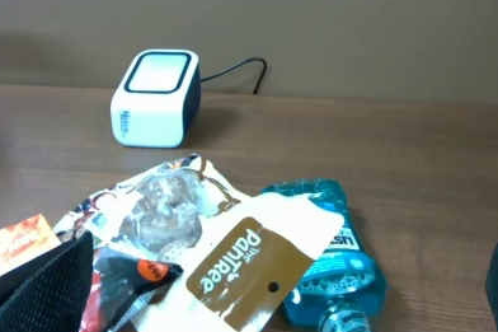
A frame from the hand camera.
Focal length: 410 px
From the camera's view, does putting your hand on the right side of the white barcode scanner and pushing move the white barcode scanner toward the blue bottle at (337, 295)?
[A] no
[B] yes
[A]
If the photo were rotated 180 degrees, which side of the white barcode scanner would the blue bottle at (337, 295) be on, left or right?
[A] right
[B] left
[B]
